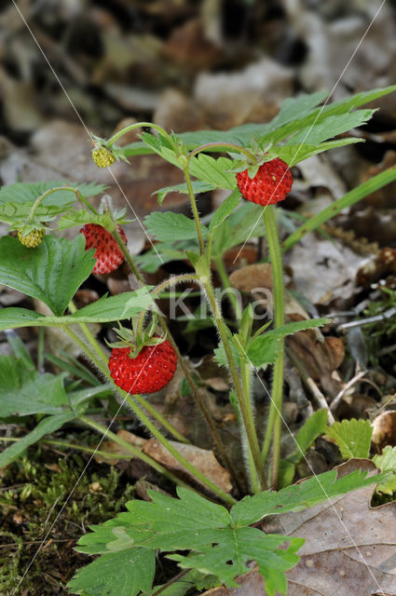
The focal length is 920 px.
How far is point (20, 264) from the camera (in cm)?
17.8
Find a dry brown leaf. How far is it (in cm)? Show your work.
Location: (193, 458)
Edge pixels: (145, 443), (229, 476)
Size in pixels = √((229 − 145)² + (476 − 443)²) = 90 px
Actual size ≈ 1.9 cm
Depth = focal length × actual size / size in pixels = 920 × 1.9 / 90 = 19.4 cm
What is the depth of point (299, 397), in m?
0.21
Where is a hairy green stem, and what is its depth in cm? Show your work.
Location: (279, 364)
Edge pixels: (270, 205), (276, 487)
Size in pixels = √((276 − 270)² + (487 − 205)²) = 282 px
Actual size ≈ 6.1 cm
Depth = focal length × actual size / size in pixels = 920 × 6.1 / 282 = 19.9 cm
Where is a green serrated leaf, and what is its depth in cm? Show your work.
Location: (299, 495)
Edge pixels: (232, 516), (379, 475)
Size in pixels = √((379 − 232)² + (516 − 475)²) = 153 px
Actual size ≈ 2.6 cm
Depth = focal length × actual size / size in pixels = 920 × 2.6 / 153 = 15.6 cm
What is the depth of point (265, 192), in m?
0.17
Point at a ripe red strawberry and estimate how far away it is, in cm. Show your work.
Location: (143, 368)
Edge pixels: (110, 372), (176, 362)
Size in pixels = √((176 − 110)² + (372 − 362)²) = 67 px
Actual size ≈ 1.2 cm
Depth = focal length × actual size / size in pixels = 920 × 1.2 / 67 = 16.5 cm
